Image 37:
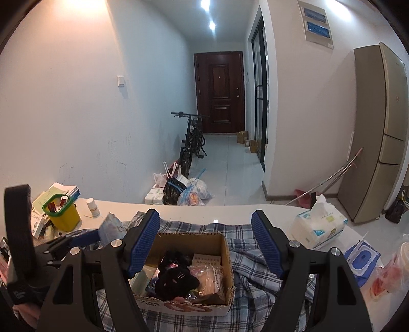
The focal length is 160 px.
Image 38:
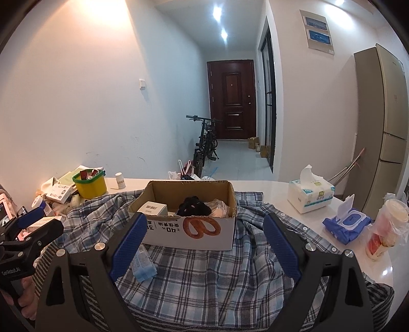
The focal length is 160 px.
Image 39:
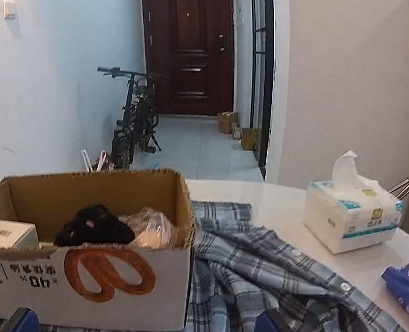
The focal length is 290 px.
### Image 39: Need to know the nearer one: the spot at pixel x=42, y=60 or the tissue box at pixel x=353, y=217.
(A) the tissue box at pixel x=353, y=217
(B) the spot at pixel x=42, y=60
A

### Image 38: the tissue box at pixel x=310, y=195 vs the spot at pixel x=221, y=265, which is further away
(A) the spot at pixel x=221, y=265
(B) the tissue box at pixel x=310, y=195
B

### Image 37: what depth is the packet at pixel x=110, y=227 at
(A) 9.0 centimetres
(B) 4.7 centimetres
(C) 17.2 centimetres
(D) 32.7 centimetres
C

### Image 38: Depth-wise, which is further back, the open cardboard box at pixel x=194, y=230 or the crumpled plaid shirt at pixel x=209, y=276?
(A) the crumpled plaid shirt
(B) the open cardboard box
B

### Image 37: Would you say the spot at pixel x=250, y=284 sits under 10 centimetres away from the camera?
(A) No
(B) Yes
A

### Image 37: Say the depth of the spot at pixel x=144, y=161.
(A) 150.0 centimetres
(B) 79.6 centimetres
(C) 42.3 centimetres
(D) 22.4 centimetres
A

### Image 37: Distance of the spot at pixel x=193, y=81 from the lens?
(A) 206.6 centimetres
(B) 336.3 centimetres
B

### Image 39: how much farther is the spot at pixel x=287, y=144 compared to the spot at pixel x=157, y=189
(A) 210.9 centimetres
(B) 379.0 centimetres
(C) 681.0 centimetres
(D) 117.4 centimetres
D

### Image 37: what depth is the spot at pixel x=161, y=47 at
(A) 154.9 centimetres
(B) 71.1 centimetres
A

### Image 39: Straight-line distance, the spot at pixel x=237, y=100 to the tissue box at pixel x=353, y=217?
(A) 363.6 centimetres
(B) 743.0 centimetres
A

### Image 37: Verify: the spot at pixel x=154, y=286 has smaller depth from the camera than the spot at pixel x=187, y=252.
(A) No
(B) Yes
B

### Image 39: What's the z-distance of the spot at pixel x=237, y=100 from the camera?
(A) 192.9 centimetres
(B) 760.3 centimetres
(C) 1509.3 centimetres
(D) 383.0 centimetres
D

